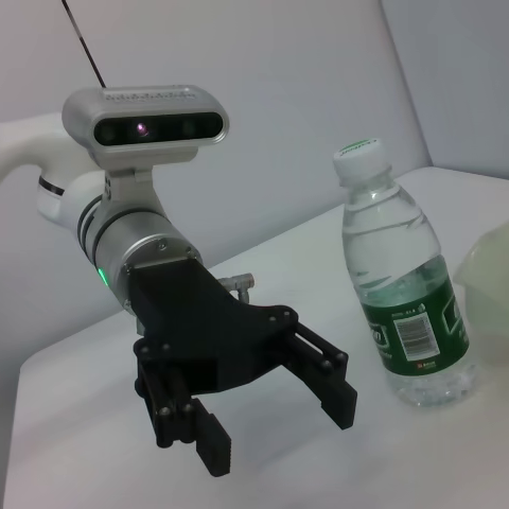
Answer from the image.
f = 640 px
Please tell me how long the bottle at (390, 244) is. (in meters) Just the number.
0.178
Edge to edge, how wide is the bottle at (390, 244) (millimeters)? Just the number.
58
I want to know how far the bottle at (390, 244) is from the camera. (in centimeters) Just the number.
38.8
